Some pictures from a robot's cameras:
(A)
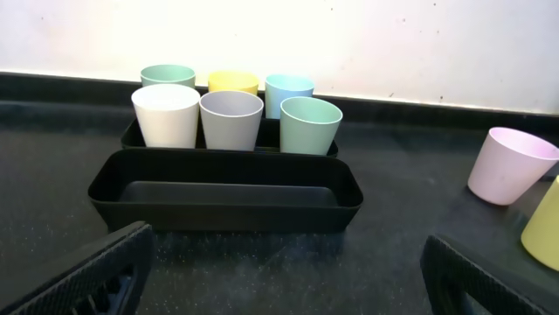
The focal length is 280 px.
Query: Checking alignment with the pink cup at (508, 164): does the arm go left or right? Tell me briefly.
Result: Going by the photo, right.
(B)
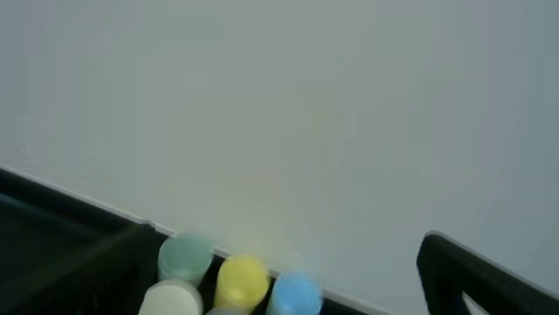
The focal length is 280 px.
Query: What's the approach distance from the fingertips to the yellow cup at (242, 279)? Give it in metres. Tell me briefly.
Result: 0.232 m from the fingertips.
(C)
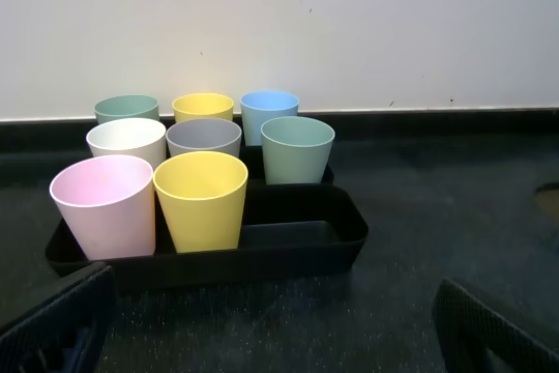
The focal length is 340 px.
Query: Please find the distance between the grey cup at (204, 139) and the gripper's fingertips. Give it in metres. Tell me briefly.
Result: Around 0.307 m to the grey cup at (204, 139).
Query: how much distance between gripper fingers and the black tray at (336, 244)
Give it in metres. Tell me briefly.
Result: The black tray at (336, 244) is 0.194 m away.
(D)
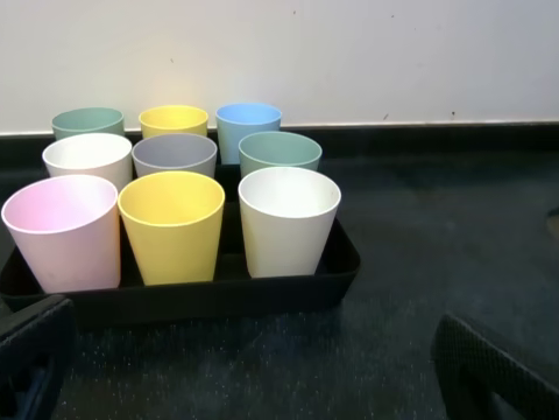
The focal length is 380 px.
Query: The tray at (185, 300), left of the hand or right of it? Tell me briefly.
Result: Pretty sure it's left.
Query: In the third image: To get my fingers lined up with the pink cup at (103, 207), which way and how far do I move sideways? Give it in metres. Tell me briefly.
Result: 0.118 m left to line up with the pink cup at (103, 207).
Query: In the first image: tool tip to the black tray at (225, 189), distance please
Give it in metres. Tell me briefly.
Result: The fingertips are 0.250 m from the black tray at (225, 189).
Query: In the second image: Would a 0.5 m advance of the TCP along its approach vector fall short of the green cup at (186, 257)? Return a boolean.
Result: false
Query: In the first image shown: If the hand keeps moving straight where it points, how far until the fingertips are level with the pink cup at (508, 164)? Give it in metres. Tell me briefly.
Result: Around 0.260 m forward.
